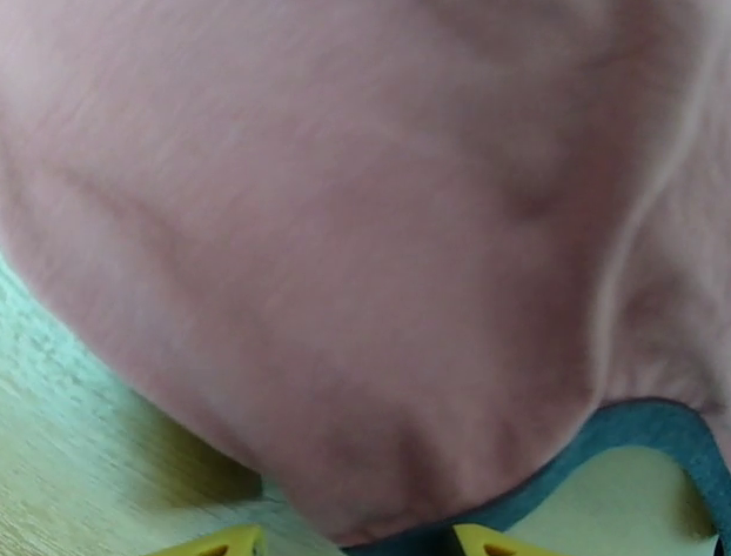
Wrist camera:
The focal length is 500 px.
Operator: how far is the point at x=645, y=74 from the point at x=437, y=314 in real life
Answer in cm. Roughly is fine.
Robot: 7
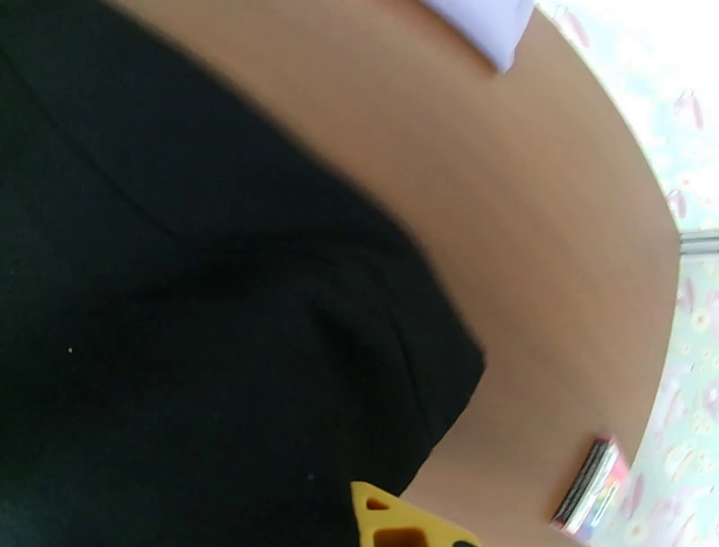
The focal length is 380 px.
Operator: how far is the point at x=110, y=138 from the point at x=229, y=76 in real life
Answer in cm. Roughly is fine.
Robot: 7
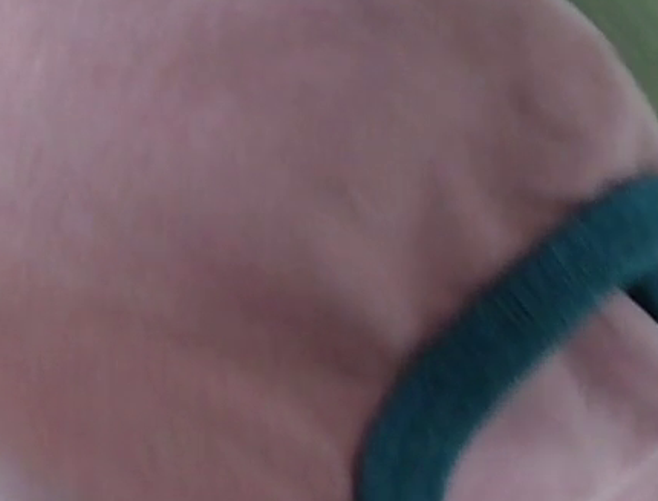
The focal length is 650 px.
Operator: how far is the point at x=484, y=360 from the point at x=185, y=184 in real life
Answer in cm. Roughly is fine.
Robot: 6
